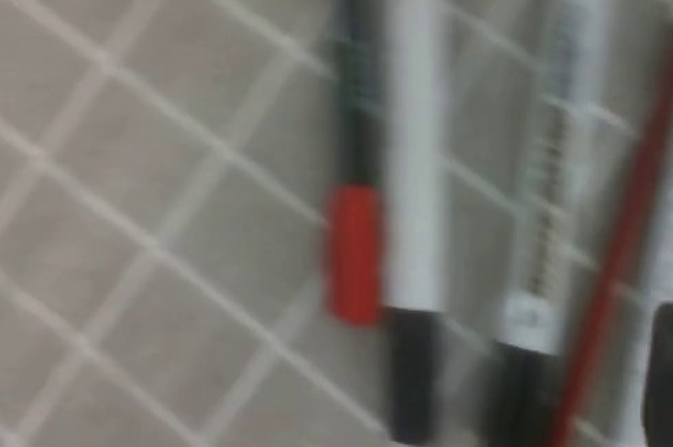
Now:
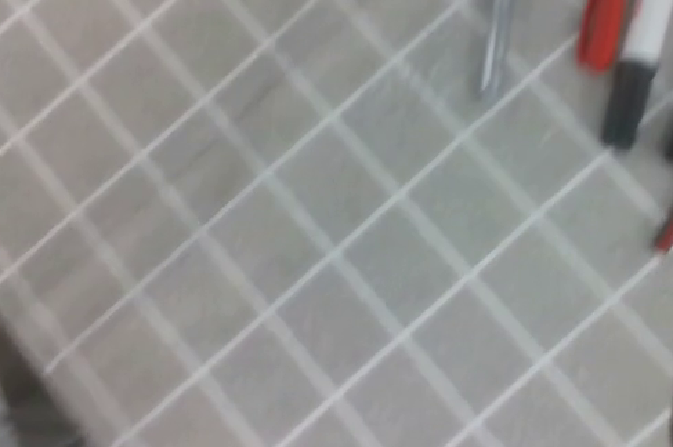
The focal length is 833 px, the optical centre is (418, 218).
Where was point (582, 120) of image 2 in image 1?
[360, 399]
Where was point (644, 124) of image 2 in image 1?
[449, 387]
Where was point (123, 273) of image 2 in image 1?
out of view
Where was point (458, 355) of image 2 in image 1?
out of view
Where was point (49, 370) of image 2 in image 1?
out of view
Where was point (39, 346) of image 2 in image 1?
out of view
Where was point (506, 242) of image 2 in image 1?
out of view
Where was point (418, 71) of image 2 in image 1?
[117, 356]
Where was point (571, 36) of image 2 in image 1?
[324, 271]
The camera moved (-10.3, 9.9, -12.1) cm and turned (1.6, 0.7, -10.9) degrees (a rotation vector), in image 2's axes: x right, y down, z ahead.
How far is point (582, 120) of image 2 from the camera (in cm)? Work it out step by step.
Match in image 1: (360, 399)
Lens distortion: small
Without the rotation = (360, 399) rotated by (-1.6, -0.7, 10.9) degrees = (314, 408)
Parallax in y = 408 − 120 = 288 px
Pixels from centre = 408 − 218 = 190 px
Depth = (focal length × move down − pixels from centre × move ahead) ÷ parallax = (833 × 9.9 − 190 × (-12.1)) ÷ 288 = (8246.7 − (-2299)) ÷ 288 = 10545.7 ÷ 288 = 36.6 cm
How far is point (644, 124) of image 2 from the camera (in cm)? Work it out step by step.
Match in image 1: (449, 387)
Lens distortion: small
Without the rotation = (449, 387) rotated by (-1.6, -0.7, 10.9) degrees = (404, 413)
Parallax in y = 413 − 124 = 289 px
Pixels from centre = 413 − 218 = 195 px
Depth = (focal length × move down − pixels from centre × move ahead) ÷ parallax = (833 × 9.9 − 195 × (-12.1)) ÷ 289 = (8246.7 − (-2359.5)) ÷ 289 = 10606.2 ÷ 289 = 36.7 cm
